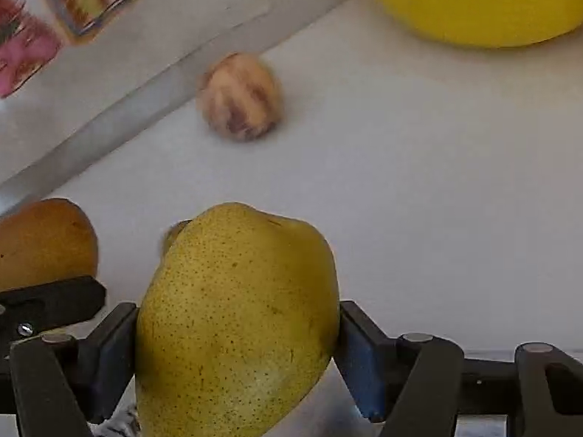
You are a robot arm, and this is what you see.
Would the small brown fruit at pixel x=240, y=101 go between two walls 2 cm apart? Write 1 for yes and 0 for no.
0
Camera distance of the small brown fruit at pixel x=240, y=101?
29.8 cm.
